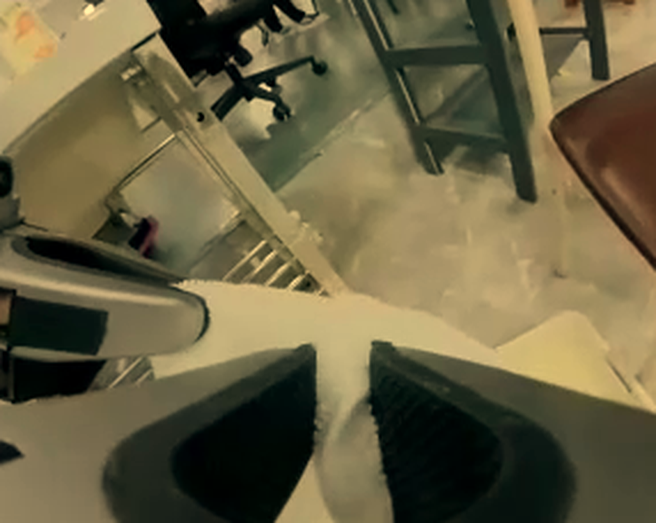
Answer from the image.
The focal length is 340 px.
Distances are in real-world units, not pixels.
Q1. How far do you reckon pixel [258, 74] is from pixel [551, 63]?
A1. 1.157 m

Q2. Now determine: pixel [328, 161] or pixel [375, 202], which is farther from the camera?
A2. pixel [375, 202]

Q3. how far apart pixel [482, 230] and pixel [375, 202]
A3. 0.380 m

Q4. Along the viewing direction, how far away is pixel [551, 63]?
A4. 0.830 m

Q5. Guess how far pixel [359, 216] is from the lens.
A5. 1.100 m

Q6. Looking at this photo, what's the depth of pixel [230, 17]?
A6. 0.979 m

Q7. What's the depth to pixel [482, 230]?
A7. 0.852 m

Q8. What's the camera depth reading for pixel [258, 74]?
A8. 1.342 m

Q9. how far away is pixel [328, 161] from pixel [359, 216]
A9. 0.223 m

